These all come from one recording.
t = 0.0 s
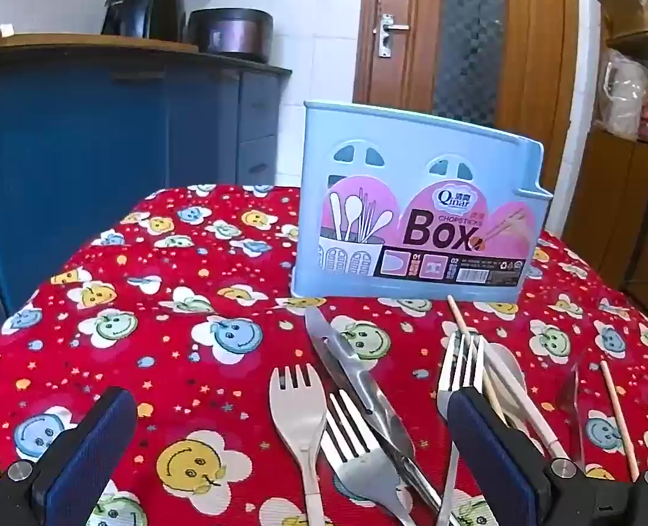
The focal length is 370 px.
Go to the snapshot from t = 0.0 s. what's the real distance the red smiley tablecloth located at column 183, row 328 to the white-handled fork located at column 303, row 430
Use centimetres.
~9.5 cm
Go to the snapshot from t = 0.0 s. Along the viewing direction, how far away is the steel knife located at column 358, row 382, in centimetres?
~18.5 cm
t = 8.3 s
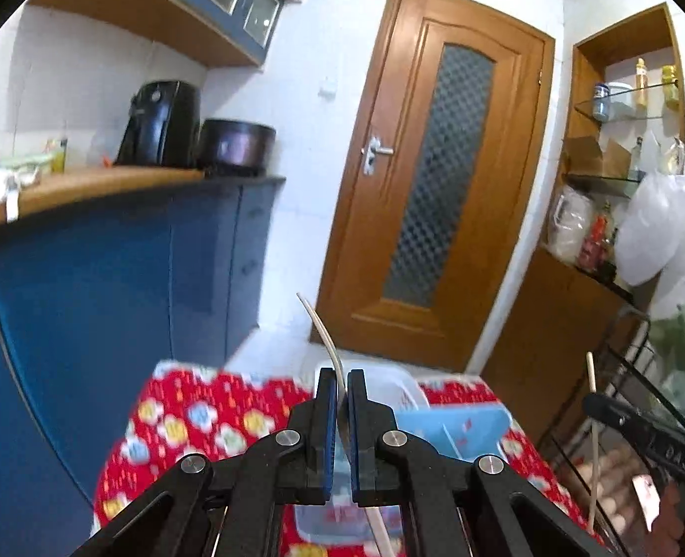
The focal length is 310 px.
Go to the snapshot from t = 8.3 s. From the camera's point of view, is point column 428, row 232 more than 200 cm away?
no
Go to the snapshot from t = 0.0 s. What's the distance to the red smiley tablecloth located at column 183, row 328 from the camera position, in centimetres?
~20.1 cm
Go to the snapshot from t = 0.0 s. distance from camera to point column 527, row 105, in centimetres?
~120.3 cm
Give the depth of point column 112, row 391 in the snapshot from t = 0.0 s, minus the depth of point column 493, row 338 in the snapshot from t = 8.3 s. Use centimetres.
-135.4 cm
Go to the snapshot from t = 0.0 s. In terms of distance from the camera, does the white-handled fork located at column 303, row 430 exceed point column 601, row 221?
no
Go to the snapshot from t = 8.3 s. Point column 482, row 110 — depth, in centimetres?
~114.5 cm
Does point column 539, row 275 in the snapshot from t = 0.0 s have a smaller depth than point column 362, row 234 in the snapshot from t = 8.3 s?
yes
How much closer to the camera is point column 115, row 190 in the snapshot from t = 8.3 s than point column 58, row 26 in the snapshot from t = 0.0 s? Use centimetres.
35.0 cm
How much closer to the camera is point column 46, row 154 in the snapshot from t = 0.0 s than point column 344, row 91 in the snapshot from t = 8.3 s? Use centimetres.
75.6 cm
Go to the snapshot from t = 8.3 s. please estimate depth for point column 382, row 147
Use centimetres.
~123.5 cm
